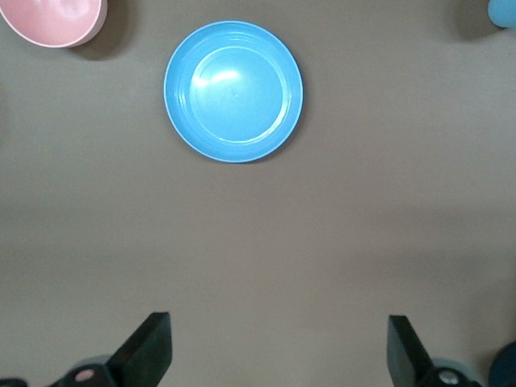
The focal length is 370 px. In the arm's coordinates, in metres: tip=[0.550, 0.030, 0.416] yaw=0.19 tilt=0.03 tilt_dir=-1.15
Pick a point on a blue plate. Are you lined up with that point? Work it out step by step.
Blue plate: pixel (233, 92)
Going straight down, the gripper lands at: (295, 188)
Gap right in the image ≈ -0.089 m
Gap up in the image ≈ 0.145 m
Image right, in the arm's axes = (cos(yaw), sin(yaw)) = (cos(0.19), sin(0.19)) = (0.982, 0.189)
Image up, in the arm's axes = (-sin(yaw), cos(yaw)) = (-0.189, 0.982)
Move = gap right × image right + gap up × image up = -0.089 × (0.982, 0.189) + 0.145 × (-0.189, 0.982) = (-0.115, 0.126) m
New position = tip + move = (0.550, 0.030) + (-0.115, 0.126) = (0.435, 0.156) m
Distance to move = √((-0.115)² + 0.126²) = 0.171 m
Lined up (within 0.02 m)? 0.171 ≥ 0.02, so no
